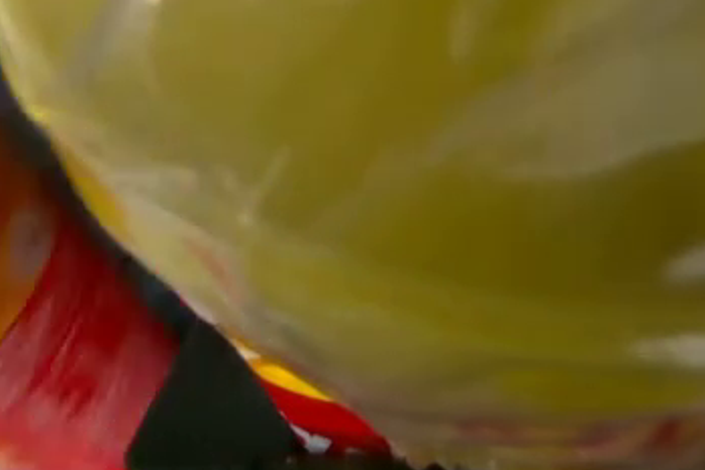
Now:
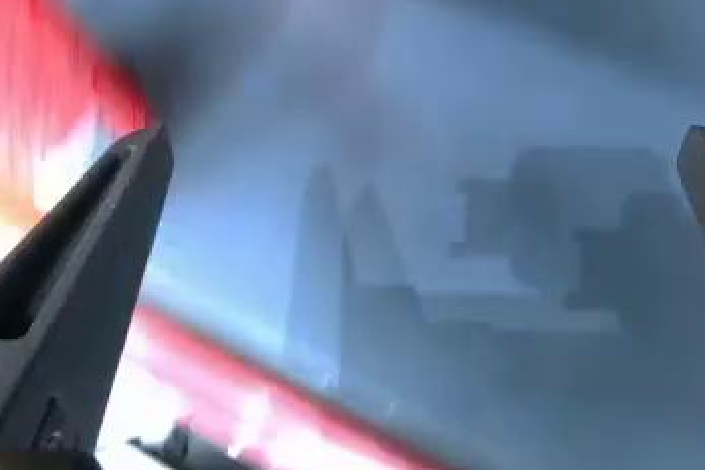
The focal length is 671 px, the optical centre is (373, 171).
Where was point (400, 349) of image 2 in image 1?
out of view
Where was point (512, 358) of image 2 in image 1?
out of view
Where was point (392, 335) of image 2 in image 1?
out of view
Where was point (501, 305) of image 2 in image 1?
out of view
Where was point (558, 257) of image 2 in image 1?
out of view
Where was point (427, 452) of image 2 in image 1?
out of view
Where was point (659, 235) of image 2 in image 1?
out of view
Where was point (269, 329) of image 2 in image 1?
out of view
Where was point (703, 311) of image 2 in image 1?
out of view
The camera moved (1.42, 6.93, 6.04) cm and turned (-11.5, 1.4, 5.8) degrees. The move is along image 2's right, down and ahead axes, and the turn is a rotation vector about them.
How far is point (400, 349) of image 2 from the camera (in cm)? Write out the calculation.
Same point in image 1: out of view, so can't triangulate
Estimated depth ≈ 19.2 cm
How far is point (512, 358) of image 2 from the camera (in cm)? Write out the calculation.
Same point in image 1: out of view, so can't triangulate
Estimated depth ≈ 19.0 cm
